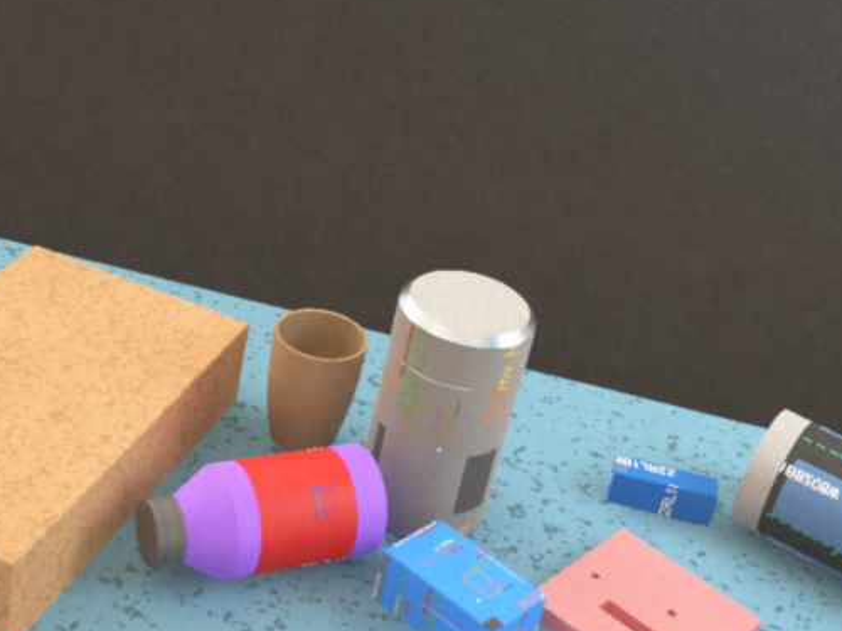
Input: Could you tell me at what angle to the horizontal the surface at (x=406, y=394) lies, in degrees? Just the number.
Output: 90
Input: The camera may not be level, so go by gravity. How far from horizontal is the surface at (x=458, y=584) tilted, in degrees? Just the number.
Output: 0
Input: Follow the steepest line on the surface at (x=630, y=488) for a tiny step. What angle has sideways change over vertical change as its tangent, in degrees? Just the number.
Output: 0
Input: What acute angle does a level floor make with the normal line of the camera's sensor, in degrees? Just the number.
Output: 30
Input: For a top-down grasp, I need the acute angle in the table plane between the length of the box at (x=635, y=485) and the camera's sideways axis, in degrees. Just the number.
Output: 8
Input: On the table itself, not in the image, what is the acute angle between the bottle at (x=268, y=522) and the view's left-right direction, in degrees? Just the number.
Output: 28
